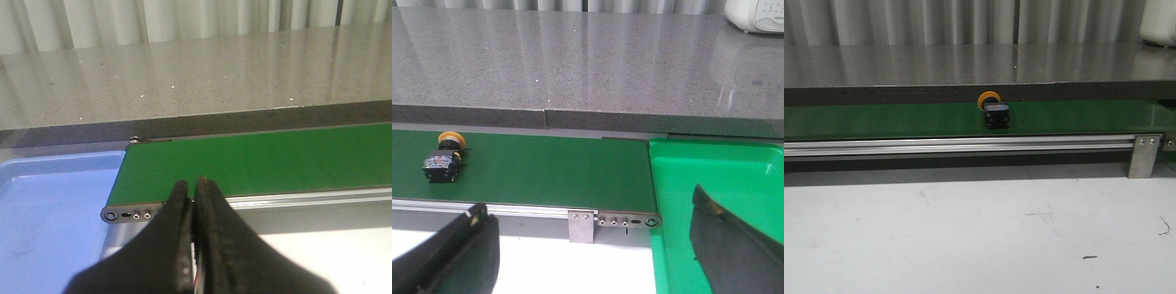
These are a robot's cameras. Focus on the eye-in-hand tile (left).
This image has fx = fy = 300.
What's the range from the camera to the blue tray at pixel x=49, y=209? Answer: Depth: 49.1 centimetres.
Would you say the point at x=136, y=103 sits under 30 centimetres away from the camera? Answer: no
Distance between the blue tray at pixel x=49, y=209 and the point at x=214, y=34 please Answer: Best guess: 83.5 centimetres.
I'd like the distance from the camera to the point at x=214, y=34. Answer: Approximately 109.9 centimetres.
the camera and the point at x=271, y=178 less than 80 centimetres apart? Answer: yes
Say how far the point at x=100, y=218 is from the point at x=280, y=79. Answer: It's about 46.0 centimetres.
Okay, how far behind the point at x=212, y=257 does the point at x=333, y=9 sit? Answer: I'd say 99.0 centimetres.
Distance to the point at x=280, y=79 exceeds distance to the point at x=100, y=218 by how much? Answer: by 23.6 centimetres
